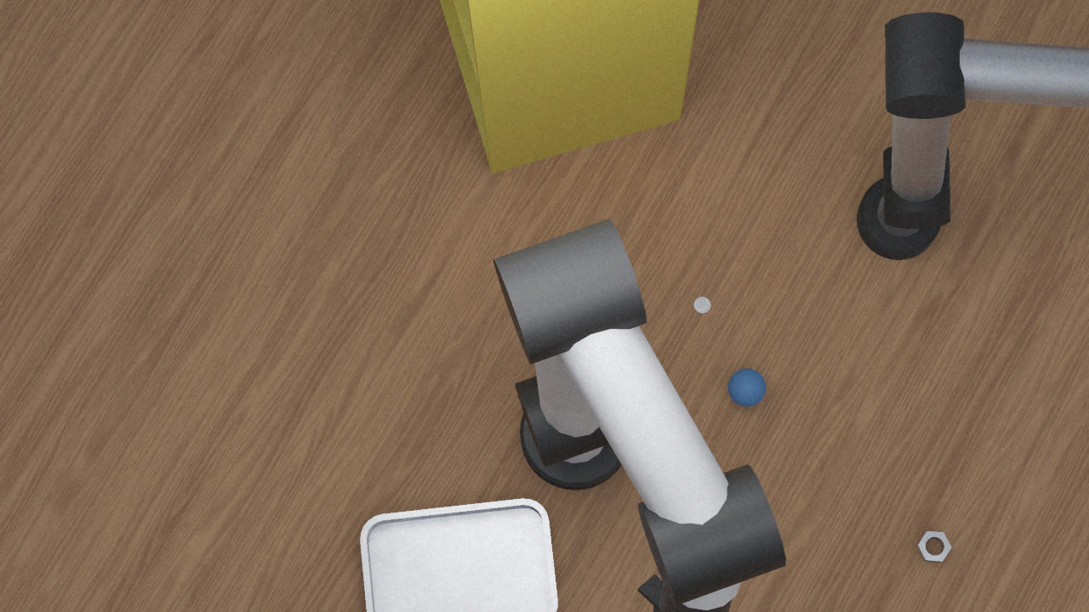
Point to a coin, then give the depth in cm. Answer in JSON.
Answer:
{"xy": [702, 304], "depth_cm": 246.9}

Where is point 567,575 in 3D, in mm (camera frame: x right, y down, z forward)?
(26, 299, 2405)

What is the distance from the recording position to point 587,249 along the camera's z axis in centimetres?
176.4

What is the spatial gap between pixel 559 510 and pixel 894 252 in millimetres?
475

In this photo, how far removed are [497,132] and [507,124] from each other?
20 mm

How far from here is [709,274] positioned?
8.131 ft

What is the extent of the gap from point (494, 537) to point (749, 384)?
0.330 metres

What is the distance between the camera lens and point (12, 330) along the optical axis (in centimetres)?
247.5

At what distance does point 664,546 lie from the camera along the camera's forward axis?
6.022 ft

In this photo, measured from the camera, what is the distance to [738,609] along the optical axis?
239.5cm

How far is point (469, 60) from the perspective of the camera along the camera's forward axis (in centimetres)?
253.1

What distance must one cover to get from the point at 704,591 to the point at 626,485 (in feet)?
1.867

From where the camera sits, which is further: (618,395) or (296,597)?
(296,597)

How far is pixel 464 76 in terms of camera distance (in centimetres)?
252.7

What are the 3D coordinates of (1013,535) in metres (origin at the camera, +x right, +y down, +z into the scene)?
(0.519, 0.255, 2.408)

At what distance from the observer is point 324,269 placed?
2.486 m

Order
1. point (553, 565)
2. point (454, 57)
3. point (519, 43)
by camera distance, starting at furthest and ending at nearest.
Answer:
1. point (454, 57)
2. point (553, 565)
3. point (519, 43)

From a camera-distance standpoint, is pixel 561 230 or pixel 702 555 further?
pixel 561 230
